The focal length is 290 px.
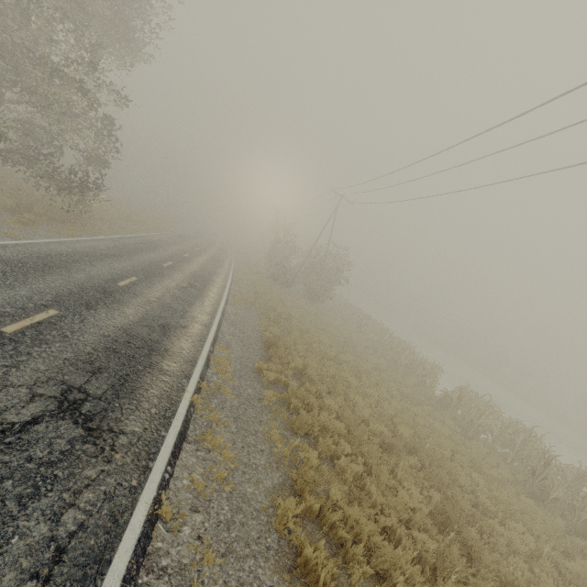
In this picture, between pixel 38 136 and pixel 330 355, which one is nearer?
pixel 330 355

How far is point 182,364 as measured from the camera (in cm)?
762

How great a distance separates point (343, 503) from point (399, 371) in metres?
15.7

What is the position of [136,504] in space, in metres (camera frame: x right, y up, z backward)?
(-2.08, -2.80, -3.89)

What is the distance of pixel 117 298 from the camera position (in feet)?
30.6

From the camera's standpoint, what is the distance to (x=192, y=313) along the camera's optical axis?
1139 cm

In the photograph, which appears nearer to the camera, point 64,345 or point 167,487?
point 167,487

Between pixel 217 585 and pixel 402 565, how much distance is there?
329 cm

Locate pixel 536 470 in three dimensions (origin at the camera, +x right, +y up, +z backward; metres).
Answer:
(9.02, -6.57, -10.91)

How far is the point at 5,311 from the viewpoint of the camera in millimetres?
6164

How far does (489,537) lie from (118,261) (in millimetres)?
15692

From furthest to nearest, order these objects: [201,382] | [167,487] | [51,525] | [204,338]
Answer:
[204,338] > [201,382] > [167,487] > [51,525]

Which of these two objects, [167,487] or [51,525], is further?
[167,487]

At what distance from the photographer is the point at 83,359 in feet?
19.4

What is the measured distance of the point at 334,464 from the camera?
723cm

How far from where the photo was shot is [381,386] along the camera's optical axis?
14539 millimetres

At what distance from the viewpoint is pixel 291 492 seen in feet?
18.3

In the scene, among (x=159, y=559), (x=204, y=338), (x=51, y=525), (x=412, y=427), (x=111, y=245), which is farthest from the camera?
(x=111, y=245)

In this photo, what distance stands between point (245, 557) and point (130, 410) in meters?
3.02

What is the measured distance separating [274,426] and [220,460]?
1.94 meters

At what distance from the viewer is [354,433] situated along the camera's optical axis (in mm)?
7973

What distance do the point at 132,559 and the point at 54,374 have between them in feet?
11.2
